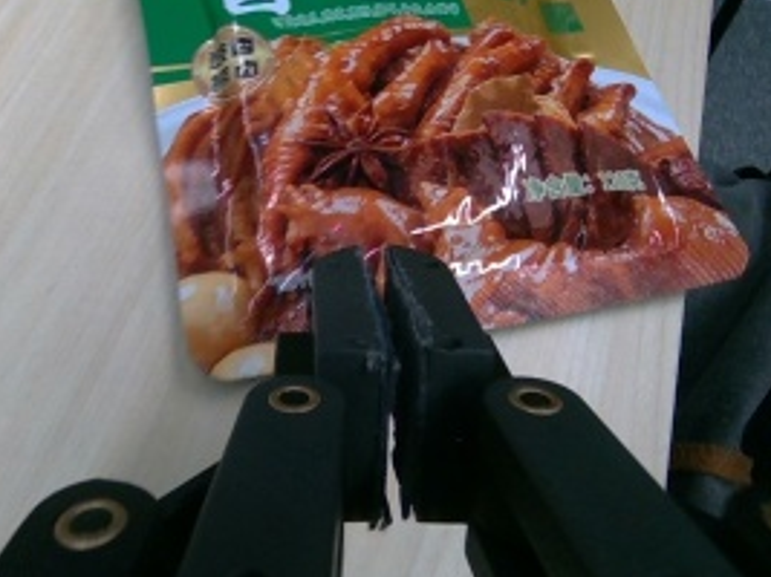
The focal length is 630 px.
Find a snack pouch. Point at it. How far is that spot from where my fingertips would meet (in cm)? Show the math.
Where the fingertips would meet: pixel (374, 301), depth: about 11.4 cm
Snack pouch: pixel (408, 99), depth: about 18.7 cm
Ahead = object depth - fingertip depth = 18.7 - 11.4 = 7.3 cm
Right of the fingertips: about 1.7 cm
Down from the fingertips: about -5.5 cm
Distance = sqrt(ahead^2 + right^2 + down^2) = sqrt(7.3^2 + 1.7^2 + (-5.5)^2) = 9.3 cm
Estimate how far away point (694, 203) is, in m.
0.19
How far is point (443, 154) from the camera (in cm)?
18.0
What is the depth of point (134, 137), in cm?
18.6
